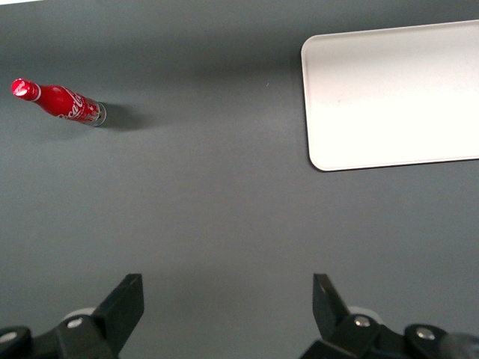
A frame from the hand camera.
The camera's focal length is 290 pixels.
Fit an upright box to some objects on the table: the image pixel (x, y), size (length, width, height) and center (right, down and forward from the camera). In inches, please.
1. red coca-cola bottle: [58, 101]; [2.0, 1.9, 6.8]; [-11.6, -5.0, 19.6] in

